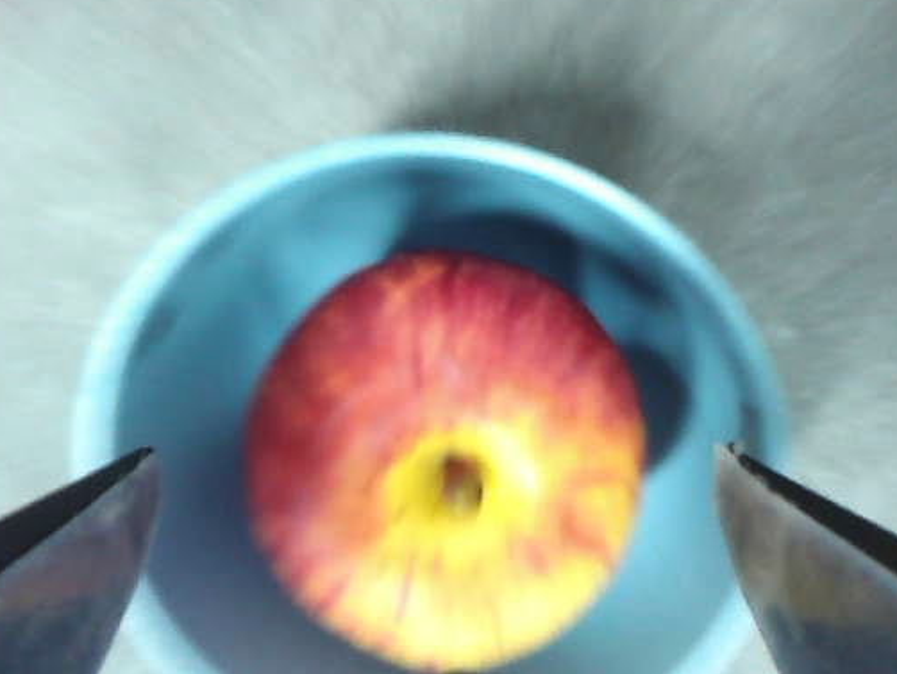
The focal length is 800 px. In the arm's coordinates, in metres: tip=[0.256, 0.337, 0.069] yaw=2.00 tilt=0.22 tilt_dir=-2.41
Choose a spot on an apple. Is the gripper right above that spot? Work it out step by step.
Apple: pixel (447, 460)
Spot straight below the gripper: (447, 469)
Offset right in the image ≈ 0.000 m
Offset up in the image ≈ 0.001 m
Image right, in the arm's axes = (cos(yaw), sin(yaw)) = (cos(2.00), sin(2.00)) = (-0.416, 0.909)
Image up, in the arm's axes = (-sin(yaw), cos(yaw)) = (-0.909, -0.416)
Move = offset right * image right + offset up * image up = 0.000 * (-0.416, 0.909) + 0.001 * (-0.909, -0.416) = (-0.001, 0.000) m
New position = tip + move = (0.256, 0.337) + (-0.001, 0.000) = (0.255, 0.337) m
Length of the move = sqrt((-0.001)^2 + 0.000^2) = 0.001 m
Lined up (within 0.02 m)? 0.001 < 0.02, so yes
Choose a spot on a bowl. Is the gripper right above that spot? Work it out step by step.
Bowl: pixel (168, 372)
Spot straight below the gripper: (447, 469)
Offset right in the image ≈ -0.054 m
Offset up in the image ≈ 0.012 m
Image right, in the arm's axes = (cos(yaw), sin(yaw)) = (cos(2.00), sin(2.00)) = (-0.416, 0.909)
Image up, in the arm's axes = (-sin(yaw), cos(yaw)) = (-0.909, -0.416)
Move = offset right * image right + offset up * image up = -0.054 * (-0.416, 0.909) + 0.012 * (-0.909, -0.416) = (0.012, -0.054) m
New position = tip + move = (0.256, 0.337) + (0.012, -0.054) = (0.268, 0.283) m
Length of the move = sqrt(0.012^2 + (-0.054)^2) = 0.055 m
Lined up (within 0.02 m)? 0.055 >= 0.02, so no
